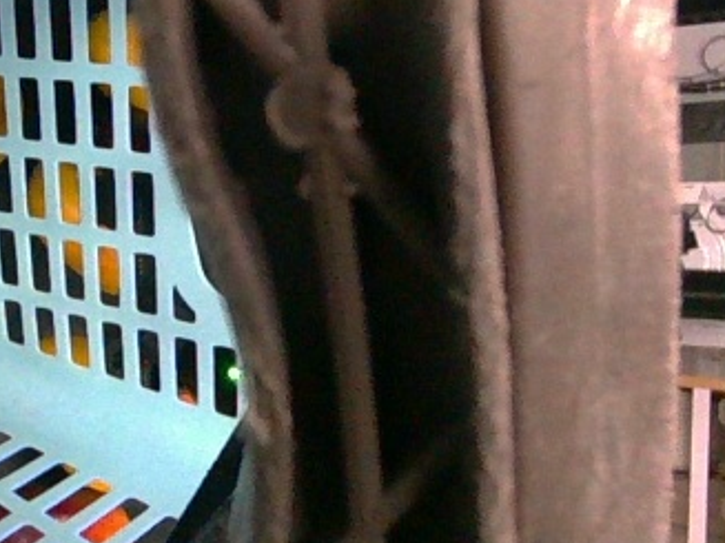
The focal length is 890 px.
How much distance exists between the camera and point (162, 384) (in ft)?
0.995

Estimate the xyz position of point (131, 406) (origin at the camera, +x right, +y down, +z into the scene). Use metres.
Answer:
(-0.082, 0.048, 0.310)

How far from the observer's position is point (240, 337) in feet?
0.261

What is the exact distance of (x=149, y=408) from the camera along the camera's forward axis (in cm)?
30.7

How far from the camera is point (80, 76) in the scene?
278 millimetres

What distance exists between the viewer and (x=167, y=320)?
0.964 feet

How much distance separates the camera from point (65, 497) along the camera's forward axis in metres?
0.279

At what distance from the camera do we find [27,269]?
1.032 ft

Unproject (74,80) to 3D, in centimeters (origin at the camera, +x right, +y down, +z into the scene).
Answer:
(-9.4, -6.2, 27.9)

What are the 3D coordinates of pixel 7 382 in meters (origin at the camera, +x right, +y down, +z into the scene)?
(-0.132, 0.041, 0.323)

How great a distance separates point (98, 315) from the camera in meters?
0.308

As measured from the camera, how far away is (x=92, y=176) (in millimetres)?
289
